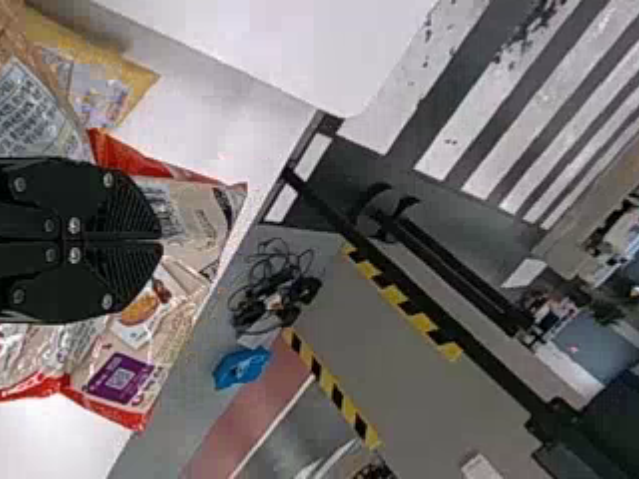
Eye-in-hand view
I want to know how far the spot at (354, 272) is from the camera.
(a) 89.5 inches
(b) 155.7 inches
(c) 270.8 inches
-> a
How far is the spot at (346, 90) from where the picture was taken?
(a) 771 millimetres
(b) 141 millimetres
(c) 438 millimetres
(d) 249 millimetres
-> c
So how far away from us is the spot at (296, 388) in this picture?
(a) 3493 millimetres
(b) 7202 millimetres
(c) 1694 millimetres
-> a
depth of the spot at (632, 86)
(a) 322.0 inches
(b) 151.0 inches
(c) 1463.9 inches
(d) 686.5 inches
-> b
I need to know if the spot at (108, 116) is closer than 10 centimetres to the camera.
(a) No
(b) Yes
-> a
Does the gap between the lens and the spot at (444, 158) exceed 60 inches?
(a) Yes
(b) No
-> a
